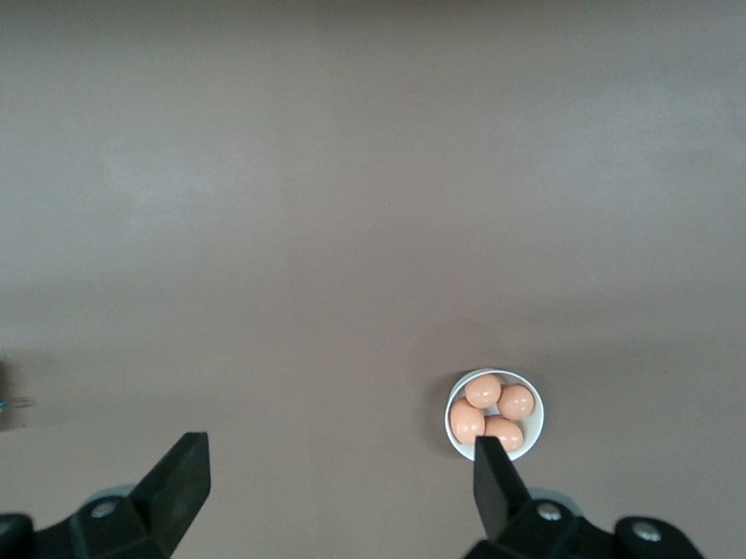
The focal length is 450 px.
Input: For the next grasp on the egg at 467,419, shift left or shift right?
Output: Right.
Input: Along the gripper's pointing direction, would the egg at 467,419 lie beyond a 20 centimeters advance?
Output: Yes.
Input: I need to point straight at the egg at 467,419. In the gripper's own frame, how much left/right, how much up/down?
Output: Right: 12.5 centimeters, down: 14.9 centimeters.
